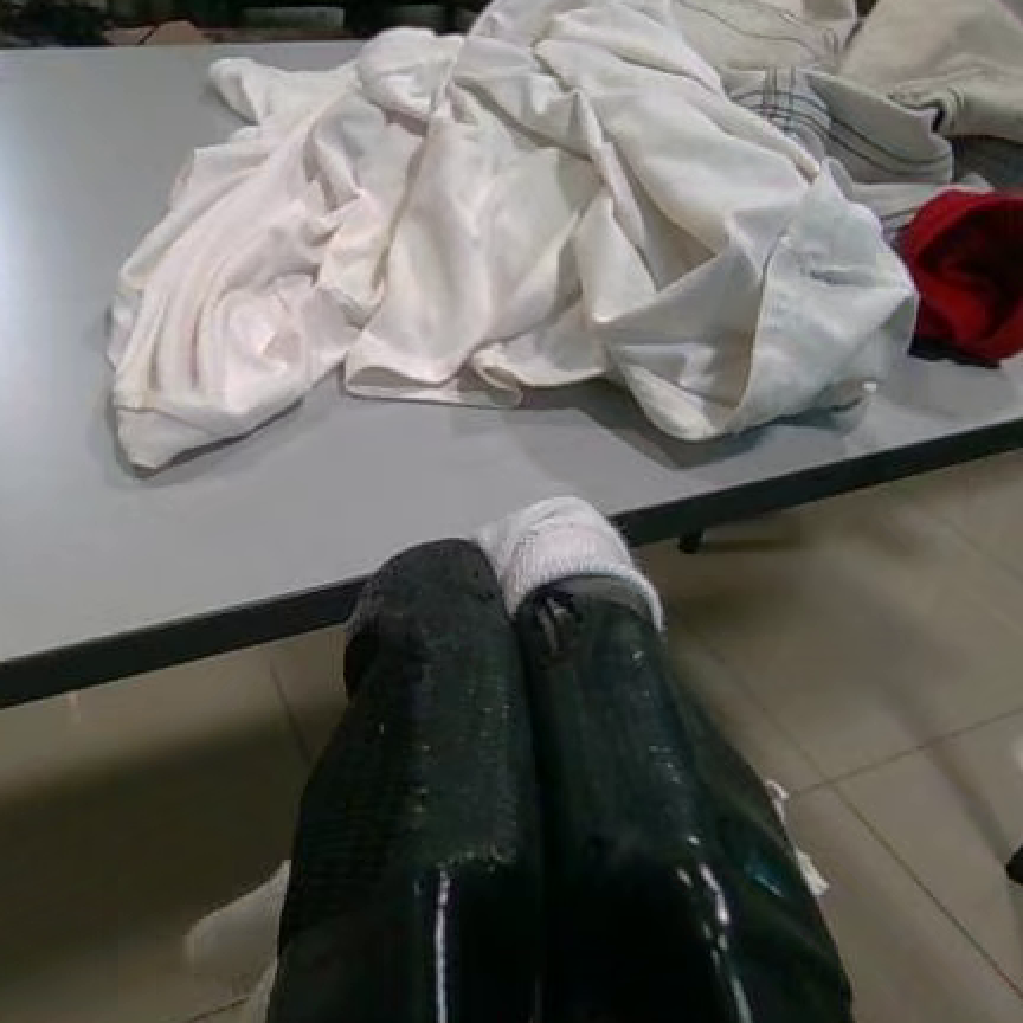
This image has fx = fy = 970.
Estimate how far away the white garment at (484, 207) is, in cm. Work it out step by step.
Real size ≈ 28.4 cm
Endpoints: (162, 224), (838, 189)
Apparent size = sqrt((838 - 162)^2 + (224 - 189)^2) = 677 px
Distance from the camera = focal length * real size / apparent size = 970 * 28.4 / 677 = 40.7 cm
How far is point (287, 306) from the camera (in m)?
0.395
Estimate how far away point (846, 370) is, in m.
0.344
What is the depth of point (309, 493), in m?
0.318
